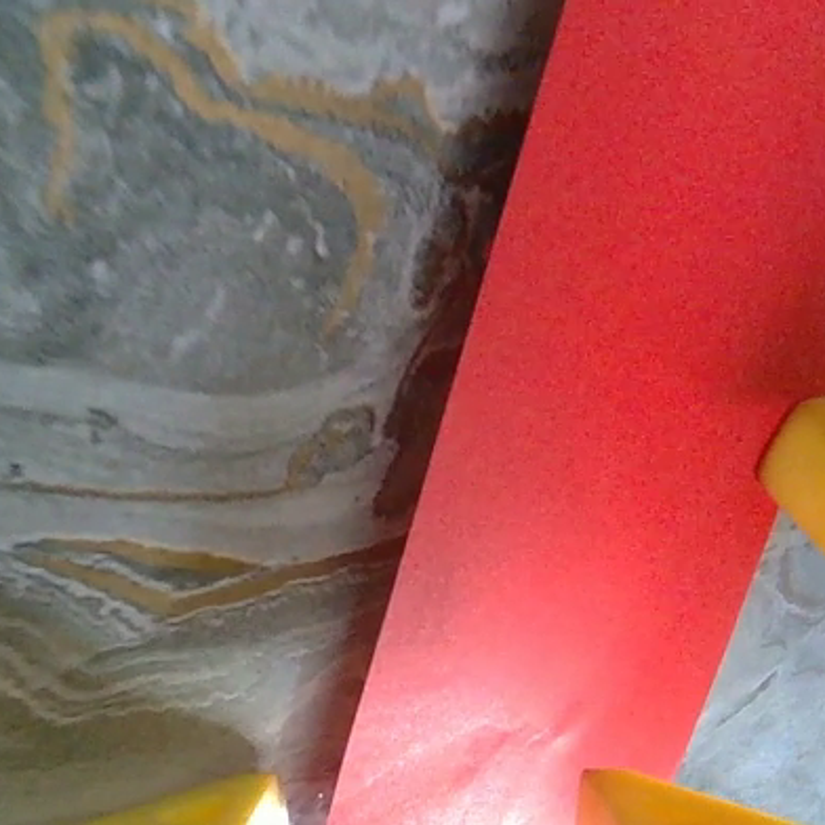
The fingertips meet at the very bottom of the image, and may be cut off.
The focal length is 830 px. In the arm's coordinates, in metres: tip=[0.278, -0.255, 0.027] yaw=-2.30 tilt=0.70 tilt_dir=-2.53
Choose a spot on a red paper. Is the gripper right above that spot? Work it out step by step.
Red paper: at (739, 169)
Where the gripper would land: (363, 749)
Offset right in the picture ~ 0.054 m
Offset up in the picture ~ 0.060 m
Picture right, in the arm's axes = (cos(yaw), sin(yaw)) = (cos(-2.30), sin(-2.30)) = (-0.666, -0.746)
Picture up, in the arm's axes = (-sin(yaw), cos(yaw)) = (0.746, -0.666)
Move = offset right * picture right + offset up * picture up = 0.054 * (-0.666, -0.746) + 0.060 * (0.746, -0.666) = (0.009, -0.080) m
New position = tip + move = (0.278, -0.255) + (0.009, -0.080) = (0.287, -0.335) m
Length of the move = sqrt(0.009**2 + (-0.080)**2) = 0.081 m
Lined up (within 0.02 m)? 0.081 >= 0.02, so no
